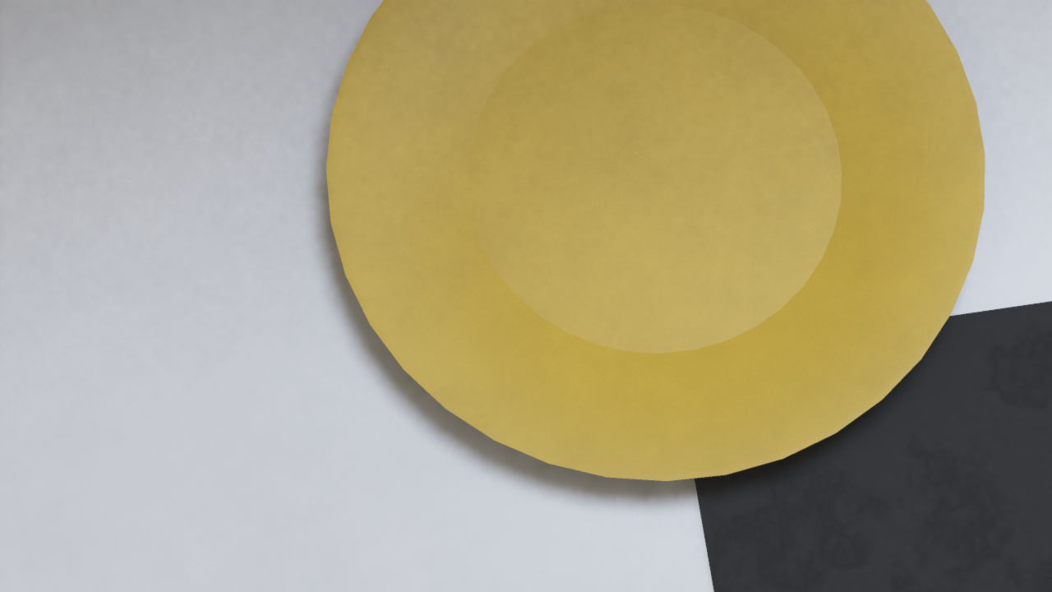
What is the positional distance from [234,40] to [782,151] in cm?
22.0

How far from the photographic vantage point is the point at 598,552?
3.290ft

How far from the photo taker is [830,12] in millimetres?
1058

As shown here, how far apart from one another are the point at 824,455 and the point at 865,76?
15.1 cm

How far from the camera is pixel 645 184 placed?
1.044 m

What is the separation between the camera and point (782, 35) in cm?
106.1

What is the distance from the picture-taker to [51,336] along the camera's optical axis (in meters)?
1.033

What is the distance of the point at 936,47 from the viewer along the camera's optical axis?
1047mm

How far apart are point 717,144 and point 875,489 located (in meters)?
0.148

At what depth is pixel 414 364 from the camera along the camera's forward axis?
39.69 inches

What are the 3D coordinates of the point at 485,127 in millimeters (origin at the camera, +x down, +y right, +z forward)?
(-66, -16, 1052)

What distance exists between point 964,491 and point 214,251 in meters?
0.299

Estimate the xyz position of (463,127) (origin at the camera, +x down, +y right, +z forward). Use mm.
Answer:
(-65, -24, 1051)

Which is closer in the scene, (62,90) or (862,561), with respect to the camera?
(862,561)

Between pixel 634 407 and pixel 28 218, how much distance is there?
9.72 inches

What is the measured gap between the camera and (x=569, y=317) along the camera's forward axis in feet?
3.369

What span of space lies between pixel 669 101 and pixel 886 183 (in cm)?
9.0

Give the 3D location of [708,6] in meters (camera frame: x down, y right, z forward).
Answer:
(-0.114, 0.072, 1.067)

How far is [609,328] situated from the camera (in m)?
1.025
